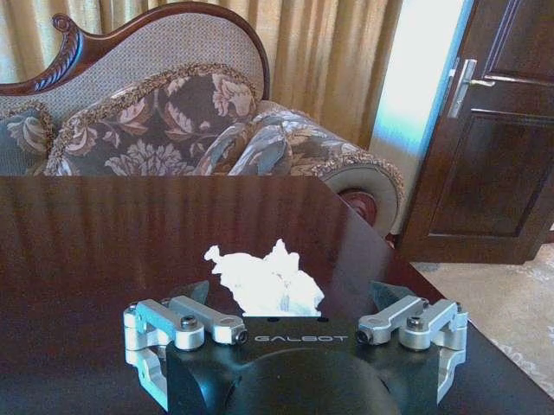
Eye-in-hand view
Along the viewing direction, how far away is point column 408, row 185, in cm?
167.8 centimeters
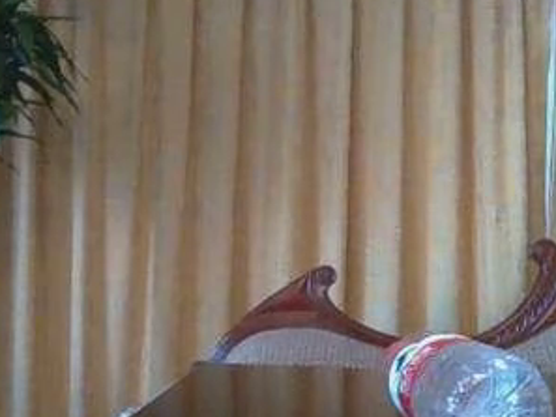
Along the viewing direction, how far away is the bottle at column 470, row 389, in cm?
40.2 centimeters
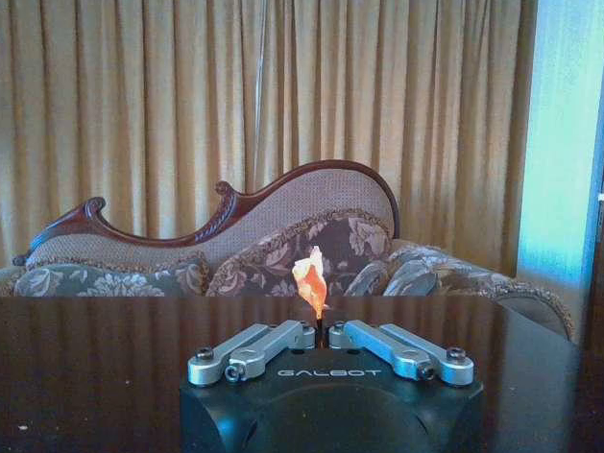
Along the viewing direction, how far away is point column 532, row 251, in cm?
185.5 centimeters
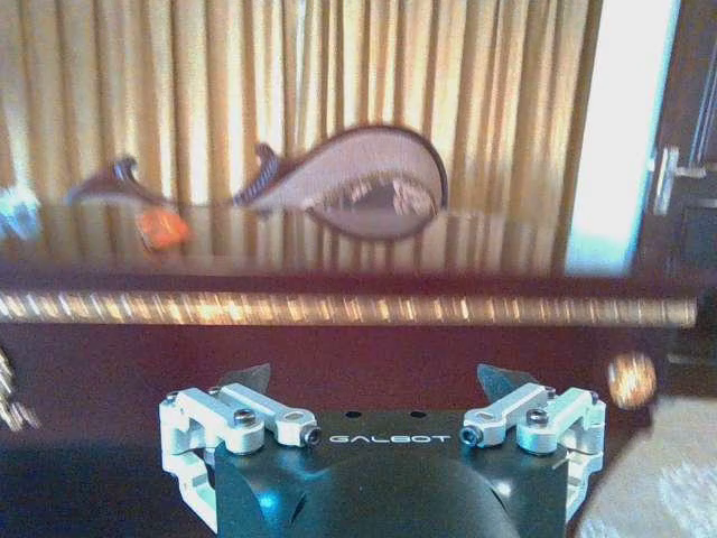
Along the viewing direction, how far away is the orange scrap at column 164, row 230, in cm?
41.2 centimeters
